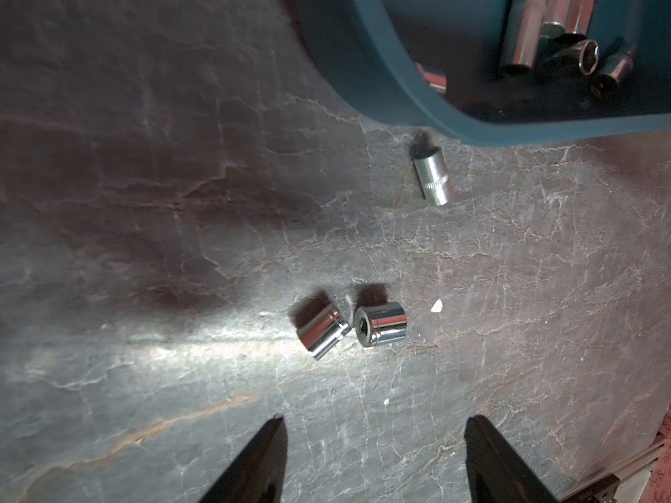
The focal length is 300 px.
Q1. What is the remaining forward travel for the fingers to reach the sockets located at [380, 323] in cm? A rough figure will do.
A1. 5

